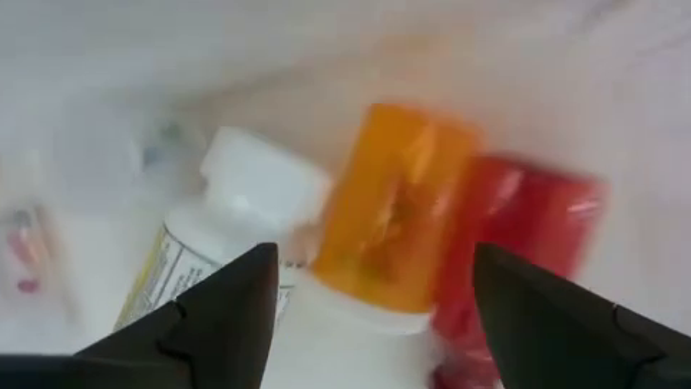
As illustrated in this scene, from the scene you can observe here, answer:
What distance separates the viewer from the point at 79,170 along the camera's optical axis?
0.601 feet

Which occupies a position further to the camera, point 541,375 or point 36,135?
point 36,135

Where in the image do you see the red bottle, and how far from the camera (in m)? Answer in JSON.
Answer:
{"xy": [518, 211], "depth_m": 0.158}

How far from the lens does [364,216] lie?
160 millimetres

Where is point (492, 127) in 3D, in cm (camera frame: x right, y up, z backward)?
(5.6, 2.6, -17.9)

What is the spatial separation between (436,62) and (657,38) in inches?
3.15

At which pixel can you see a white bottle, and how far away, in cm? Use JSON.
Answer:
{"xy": [225, 217], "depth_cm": 15.1}

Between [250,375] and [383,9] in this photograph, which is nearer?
[250,375]

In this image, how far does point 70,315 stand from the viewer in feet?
0.638

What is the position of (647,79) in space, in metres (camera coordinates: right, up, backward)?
(0.111, 0.042, -0.175)

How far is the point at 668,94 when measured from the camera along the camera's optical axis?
0.176 m

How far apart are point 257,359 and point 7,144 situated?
164 mm

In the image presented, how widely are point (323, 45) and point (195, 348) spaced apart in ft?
0.450

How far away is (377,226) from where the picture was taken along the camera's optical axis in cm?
15.9

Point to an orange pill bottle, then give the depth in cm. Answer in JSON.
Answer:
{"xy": [393, 207], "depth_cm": 15.8}

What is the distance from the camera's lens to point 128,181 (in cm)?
18.3

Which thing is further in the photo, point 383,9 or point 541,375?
point 383,9

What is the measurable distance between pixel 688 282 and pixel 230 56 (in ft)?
0.646

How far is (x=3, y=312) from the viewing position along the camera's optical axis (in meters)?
0.194

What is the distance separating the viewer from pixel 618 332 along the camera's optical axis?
6.5cm
